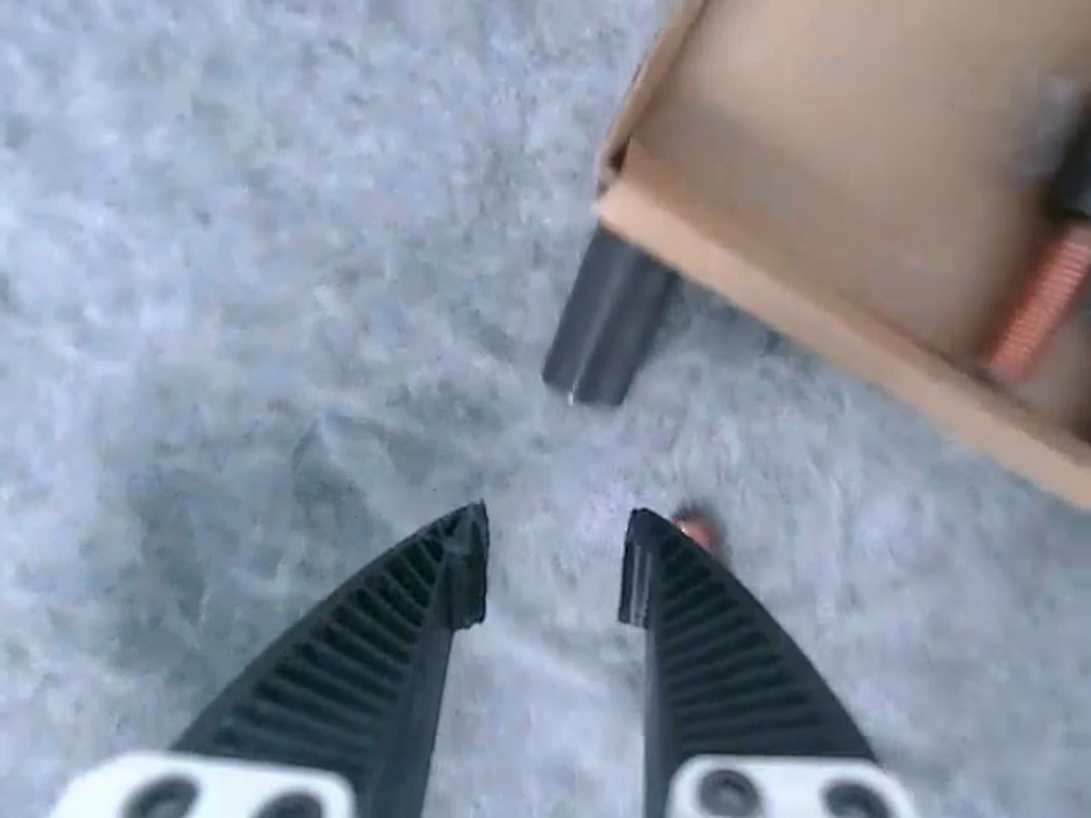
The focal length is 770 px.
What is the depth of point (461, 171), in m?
0.153
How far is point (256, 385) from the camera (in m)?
0.169
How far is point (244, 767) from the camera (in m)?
0.076
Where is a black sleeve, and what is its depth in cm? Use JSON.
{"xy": [606, 314], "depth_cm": 14.6}
